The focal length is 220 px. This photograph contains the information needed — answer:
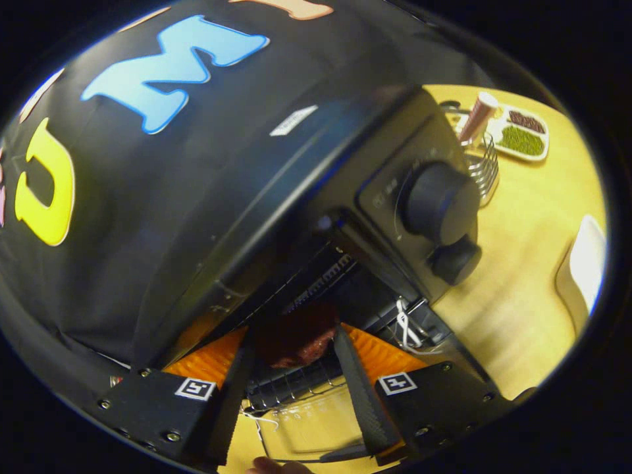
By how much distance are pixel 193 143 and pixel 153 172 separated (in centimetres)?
10.1

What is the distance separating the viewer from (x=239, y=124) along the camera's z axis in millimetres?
316

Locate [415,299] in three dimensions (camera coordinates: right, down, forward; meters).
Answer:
(0.078, 0.054, 0.144)

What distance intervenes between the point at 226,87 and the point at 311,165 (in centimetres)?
39.4

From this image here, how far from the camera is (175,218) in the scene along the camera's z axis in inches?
13.53

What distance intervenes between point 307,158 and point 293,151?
0.065ft

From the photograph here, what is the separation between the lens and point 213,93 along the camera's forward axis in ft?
0.885

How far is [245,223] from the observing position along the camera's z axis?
73 mm

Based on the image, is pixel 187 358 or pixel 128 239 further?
pixel 128 239

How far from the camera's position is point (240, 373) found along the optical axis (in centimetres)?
8.0

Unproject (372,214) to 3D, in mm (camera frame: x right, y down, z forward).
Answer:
(20, -9, 73)

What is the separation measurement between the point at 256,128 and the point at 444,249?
0.370 meters

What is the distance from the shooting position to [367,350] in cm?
9.7

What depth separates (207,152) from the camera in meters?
0.319

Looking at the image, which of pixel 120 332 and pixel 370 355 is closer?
pixel 370 355

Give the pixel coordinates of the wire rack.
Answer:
(293,382)

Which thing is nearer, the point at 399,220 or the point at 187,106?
the point at 399,220

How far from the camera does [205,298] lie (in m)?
0.066

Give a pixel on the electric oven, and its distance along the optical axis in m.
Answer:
(326, 216), 0.067 m
